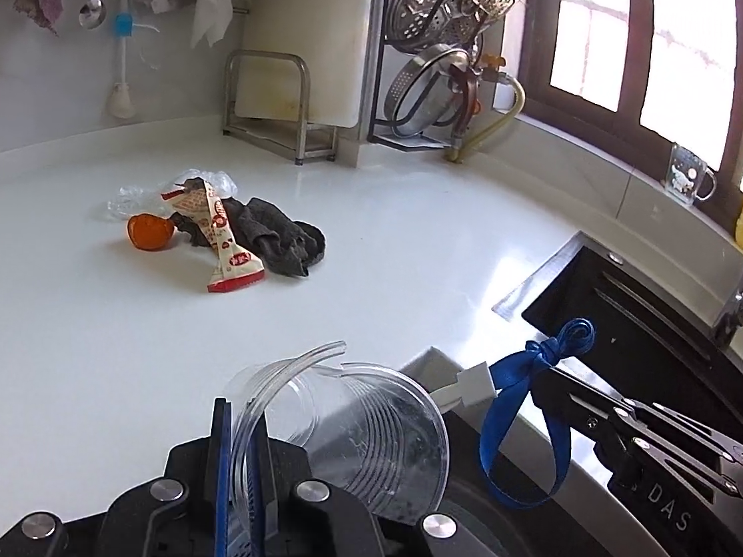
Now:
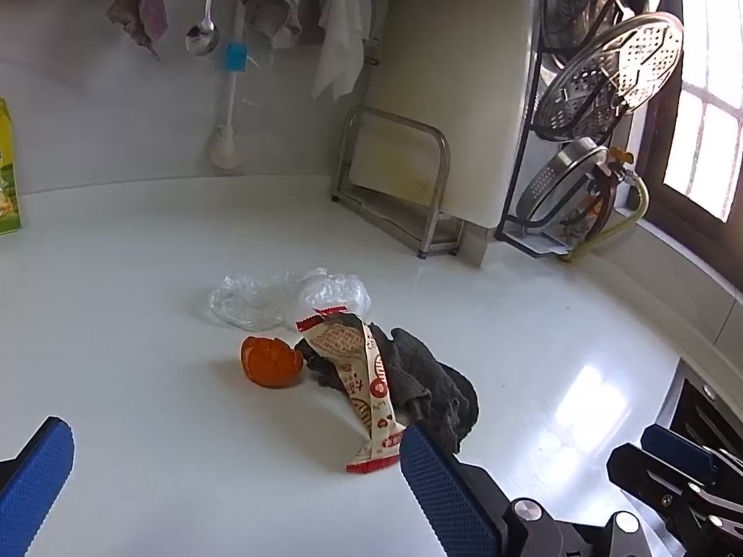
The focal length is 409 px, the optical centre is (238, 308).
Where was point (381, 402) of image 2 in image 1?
[222, 230]
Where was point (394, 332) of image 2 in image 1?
[251, 201]
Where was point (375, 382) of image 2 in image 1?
[215, 217]
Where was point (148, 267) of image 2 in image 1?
[62, 197]
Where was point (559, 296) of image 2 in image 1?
[440, 185]
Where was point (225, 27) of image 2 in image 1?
[112, 2]
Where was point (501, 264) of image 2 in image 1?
[379, 164]
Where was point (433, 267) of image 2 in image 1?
[312, 172]
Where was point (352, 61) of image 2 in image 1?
[221, 14]
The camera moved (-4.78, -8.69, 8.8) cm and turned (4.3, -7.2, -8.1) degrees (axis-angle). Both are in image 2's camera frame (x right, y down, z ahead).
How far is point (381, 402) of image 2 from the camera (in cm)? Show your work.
In image 1: (222, 230)
Lens distortion: too large to triangulate
Estimated depth ≈ 21.6 cm
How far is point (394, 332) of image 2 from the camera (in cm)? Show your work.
In image 1: (251, 201)
Lens distortion: too large to triangulate
Estimated depth ≈ 29.6 cm
